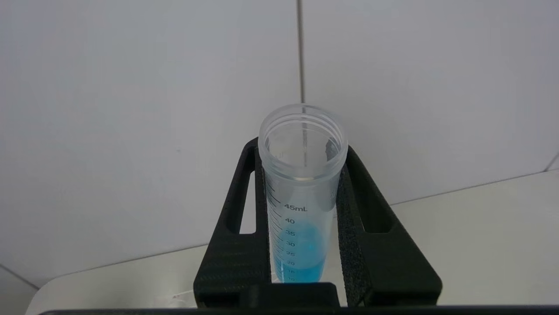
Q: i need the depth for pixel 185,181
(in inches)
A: That's 13.2 inches.
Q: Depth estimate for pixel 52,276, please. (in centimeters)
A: It's roughly 41.3 centimeters from the lens.
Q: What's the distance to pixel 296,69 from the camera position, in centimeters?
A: I'd say 26.3 centimeters.
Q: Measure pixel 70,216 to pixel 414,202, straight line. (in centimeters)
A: Somewhere around 49.1 centimeters.
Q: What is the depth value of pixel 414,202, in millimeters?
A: Somewhere near 456 millimeters.
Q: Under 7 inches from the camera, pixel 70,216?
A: nope
